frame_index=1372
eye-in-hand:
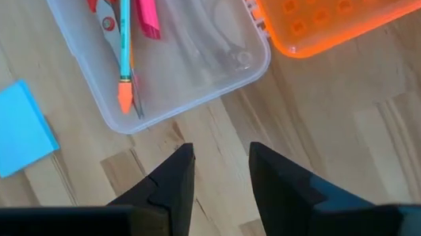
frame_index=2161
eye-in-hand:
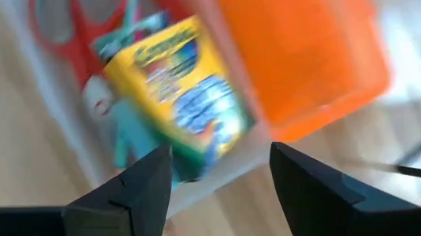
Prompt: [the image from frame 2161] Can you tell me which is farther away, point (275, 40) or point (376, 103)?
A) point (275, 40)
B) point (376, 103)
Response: B

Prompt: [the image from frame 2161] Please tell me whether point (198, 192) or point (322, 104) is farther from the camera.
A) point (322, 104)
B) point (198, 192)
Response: A

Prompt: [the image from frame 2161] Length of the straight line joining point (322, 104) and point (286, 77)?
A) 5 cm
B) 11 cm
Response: A

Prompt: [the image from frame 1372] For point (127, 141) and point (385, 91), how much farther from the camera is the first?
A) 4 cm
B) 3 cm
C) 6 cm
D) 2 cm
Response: A

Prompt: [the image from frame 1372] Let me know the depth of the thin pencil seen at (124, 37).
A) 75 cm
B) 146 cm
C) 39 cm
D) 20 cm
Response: D

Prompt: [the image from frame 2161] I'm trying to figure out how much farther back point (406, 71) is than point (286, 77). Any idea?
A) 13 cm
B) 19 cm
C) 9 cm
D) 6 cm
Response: D

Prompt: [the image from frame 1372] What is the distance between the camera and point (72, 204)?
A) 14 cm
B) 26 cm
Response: B

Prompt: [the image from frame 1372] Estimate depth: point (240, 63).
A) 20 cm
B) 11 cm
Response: A

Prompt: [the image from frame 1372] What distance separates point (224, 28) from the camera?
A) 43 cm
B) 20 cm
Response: B

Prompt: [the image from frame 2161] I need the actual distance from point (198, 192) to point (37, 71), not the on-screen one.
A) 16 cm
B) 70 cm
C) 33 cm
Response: A

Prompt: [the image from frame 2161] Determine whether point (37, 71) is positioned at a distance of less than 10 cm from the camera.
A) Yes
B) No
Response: B

